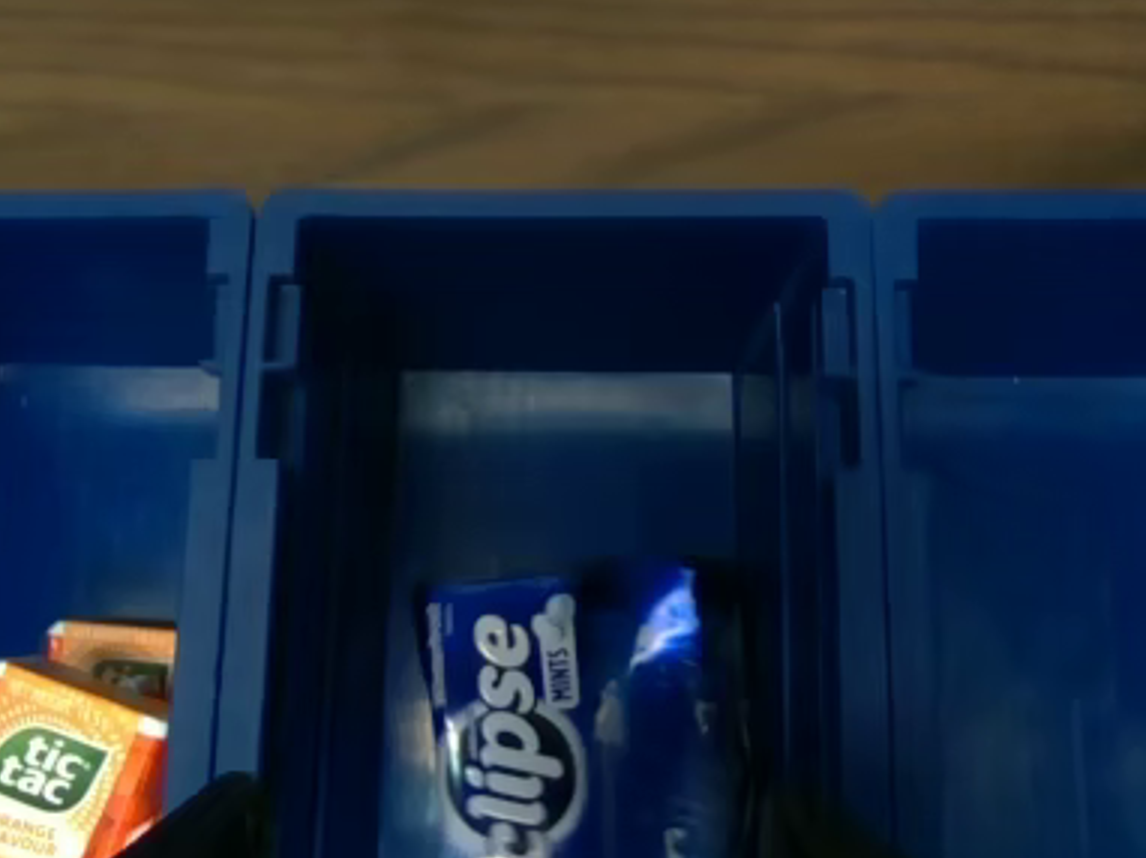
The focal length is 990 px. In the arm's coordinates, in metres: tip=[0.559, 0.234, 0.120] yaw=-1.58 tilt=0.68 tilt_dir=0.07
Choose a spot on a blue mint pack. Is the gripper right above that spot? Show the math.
Blue mint pack: pixel (565, 757)
Going straight down, the gripper lands at: (564, 721)
Error right in the picture ≈ 0.001 m
Error up in the picture ≈ -0.007 m
Picture right, in the arm's axes = (cos(yaw), sin(yaw)) = (cos(-1.58), sin(-1.58)) = (-0.009, -1.000)
Picture up, in the arm's axes = (-sin(yaw), cos(yaw)) = (1.000, -0.009)
Move = error right · picture right + error up · picture up = 0.001 · (-0.009, -1.000) + (-0.007) · (1.000, -0.009) = (-0.007, -0.001) m
New position = tip + move = (0.559, 0.234) + (-0.007, -0.001) = (0.552, 0.233) m
Length of the move = √((-0.007)² + (-0.001)²) = 0.007 m
Lined up (within 0.02 m)? 0.007 < 0.02, so yes
